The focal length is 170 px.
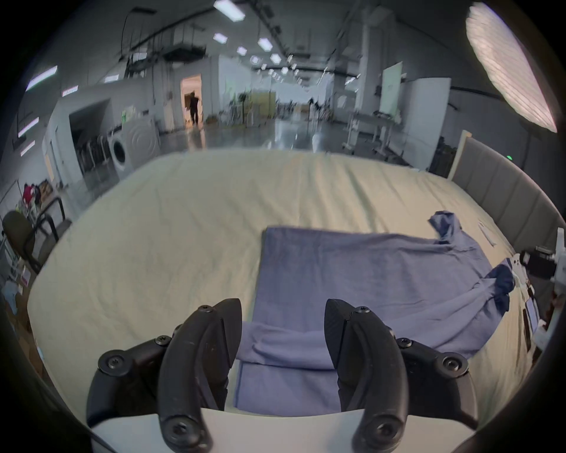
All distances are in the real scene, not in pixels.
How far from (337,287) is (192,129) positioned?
7008mm

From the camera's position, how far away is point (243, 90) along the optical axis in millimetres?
4976

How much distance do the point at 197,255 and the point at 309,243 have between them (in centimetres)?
21.0

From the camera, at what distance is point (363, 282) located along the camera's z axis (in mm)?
250

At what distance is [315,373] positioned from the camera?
15.0 centimetres

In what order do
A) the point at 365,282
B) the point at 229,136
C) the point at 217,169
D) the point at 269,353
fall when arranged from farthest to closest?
the point at 229,136 > the point at 217,169 > the point at 365,282 > the point at 269,353

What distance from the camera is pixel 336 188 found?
1.600ft

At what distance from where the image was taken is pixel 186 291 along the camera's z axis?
0.223 metres

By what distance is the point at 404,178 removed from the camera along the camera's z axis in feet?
2.059

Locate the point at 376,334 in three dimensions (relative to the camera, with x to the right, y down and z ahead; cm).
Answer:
(4.4, 5.0, 6.0)

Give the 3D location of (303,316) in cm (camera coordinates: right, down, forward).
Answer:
(2.8, 12.3, 21.0)

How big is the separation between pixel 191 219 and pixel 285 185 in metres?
0.277

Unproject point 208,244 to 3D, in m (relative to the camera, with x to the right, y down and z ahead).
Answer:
(-0.142, 0.033, 0.302)

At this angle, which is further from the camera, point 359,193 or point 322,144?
point 322,144

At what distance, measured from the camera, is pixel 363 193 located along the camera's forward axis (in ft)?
1.574

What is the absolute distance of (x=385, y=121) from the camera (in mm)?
2302

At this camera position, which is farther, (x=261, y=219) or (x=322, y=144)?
(x=322, y=144)

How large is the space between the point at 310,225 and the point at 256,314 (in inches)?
8.37

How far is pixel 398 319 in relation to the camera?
0.194 meters

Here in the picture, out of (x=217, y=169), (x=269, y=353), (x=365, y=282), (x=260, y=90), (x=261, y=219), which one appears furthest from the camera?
(x=260, y=90)

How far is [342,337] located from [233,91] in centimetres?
751.0

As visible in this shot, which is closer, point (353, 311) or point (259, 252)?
point (353, 311)

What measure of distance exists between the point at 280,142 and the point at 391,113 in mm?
2507
